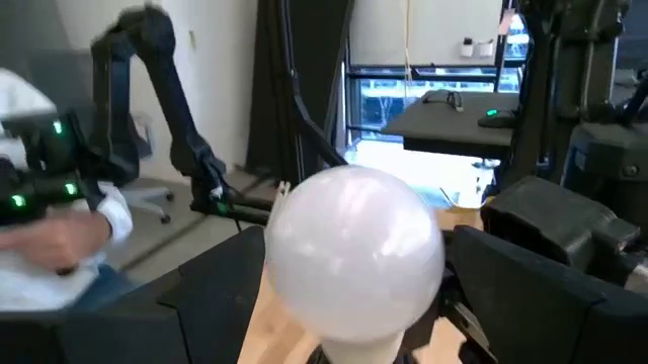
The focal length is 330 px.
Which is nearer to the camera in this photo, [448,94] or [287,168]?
[287,168]

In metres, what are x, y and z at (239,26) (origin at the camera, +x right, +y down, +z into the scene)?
(-0.757, -1.302, 2.717)

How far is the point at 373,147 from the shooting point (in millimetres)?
3151

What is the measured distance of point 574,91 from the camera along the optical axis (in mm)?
273

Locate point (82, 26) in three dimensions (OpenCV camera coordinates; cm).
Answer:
(-187.8, -118.3, 245.8)

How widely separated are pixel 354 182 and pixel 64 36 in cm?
337.4

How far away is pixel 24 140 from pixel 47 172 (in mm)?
48

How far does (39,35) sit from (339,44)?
222.3 cm

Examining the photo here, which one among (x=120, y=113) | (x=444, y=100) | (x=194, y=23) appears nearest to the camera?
(x=120, y=113)

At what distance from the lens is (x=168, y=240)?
2.030 metres

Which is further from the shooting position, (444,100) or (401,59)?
(401,59)

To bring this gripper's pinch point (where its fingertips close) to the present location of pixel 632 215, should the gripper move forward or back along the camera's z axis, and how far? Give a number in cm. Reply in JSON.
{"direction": "forward", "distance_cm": 6.9}

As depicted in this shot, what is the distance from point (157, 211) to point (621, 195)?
8.152 ft

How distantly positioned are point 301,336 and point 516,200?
33.6 centimetres

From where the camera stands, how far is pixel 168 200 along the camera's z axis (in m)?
2.553

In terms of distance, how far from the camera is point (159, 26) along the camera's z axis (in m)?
0.565

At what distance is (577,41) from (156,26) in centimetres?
59.9

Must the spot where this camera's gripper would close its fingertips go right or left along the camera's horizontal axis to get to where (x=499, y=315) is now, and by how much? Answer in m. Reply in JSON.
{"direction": "right", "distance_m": 0.031}

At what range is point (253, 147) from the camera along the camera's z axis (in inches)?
118.06

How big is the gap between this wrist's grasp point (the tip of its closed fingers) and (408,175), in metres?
2.578

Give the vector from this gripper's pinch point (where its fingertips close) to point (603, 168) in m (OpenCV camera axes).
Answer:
(0.143, -0.027, 0.073)

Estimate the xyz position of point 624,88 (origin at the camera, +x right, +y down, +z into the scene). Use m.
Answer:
(0.646, -0.208, 0.715)

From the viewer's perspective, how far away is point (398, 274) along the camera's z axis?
95 millimetres

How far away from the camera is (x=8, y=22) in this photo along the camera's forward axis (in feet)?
7.412

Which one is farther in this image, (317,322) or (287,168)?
(287,168)

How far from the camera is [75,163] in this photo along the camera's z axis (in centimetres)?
46.0

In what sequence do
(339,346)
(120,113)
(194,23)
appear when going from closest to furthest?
(339,346) < (120,113) < (194,23)
